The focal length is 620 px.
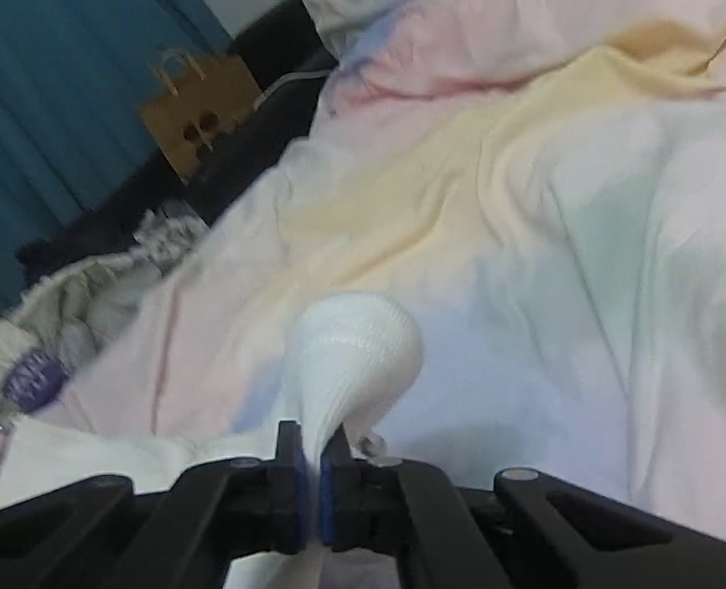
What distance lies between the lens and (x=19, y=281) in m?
1.391

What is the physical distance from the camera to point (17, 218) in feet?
4.574

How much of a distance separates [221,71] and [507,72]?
102.8cm

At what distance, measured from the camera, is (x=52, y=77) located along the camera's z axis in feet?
4.793

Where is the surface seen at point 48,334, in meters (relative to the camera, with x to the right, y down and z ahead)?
(-0.526, 0.068, 0.953)

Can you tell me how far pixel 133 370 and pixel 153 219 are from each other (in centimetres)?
106.9

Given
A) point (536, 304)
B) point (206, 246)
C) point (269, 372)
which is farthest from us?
point (206, 246)

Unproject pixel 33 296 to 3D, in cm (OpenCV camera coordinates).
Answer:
(-59.2, 0.3, 101.6)

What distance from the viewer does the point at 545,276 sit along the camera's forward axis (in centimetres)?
33.1

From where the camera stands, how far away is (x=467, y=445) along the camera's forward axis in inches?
11.44

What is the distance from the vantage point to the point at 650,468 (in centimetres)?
22.3

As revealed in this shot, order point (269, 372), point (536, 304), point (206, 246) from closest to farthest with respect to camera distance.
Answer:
point (536, 304) < point (269, 372) < point (206, 246)

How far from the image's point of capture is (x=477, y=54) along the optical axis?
55.8cm

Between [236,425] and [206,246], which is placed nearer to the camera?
[236,425]

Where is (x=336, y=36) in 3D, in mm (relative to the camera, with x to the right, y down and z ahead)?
(-34, -387, 882)

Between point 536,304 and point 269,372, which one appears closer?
point 536,304

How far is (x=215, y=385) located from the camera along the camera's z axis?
1.365 ft

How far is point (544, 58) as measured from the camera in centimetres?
49.8

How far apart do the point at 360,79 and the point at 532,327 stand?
0.502 metres

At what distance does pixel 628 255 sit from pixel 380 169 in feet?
0.944

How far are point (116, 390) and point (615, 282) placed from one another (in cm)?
38.3
